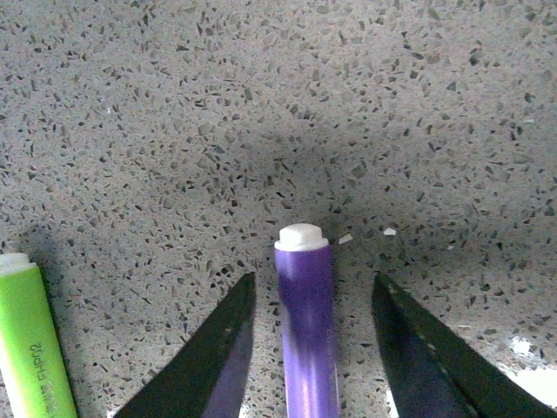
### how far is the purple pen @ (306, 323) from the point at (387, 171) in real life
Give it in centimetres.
4.8 cm

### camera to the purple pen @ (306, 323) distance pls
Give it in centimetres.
9.4 cm

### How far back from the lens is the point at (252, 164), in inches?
4.0 in

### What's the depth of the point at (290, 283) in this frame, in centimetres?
9.5 cm

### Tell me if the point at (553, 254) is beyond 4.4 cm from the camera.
Yes

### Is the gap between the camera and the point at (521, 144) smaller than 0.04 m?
No

